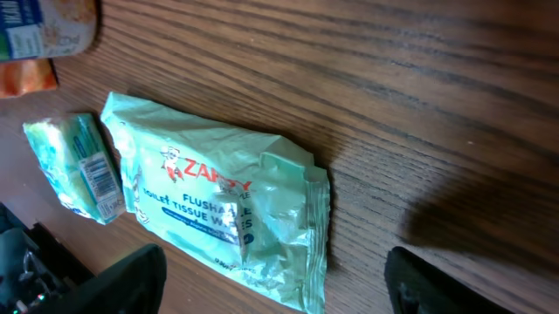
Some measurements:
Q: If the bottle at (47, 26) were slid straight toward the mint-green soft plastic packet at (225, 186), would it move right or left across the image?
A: right
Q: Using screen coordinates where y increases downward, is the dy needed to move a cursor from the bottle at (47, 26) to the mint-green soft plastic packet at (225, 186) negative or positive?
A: positive
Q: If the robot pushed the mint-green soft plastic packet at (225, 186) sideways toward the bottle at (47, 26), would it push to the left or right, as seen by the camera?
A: left
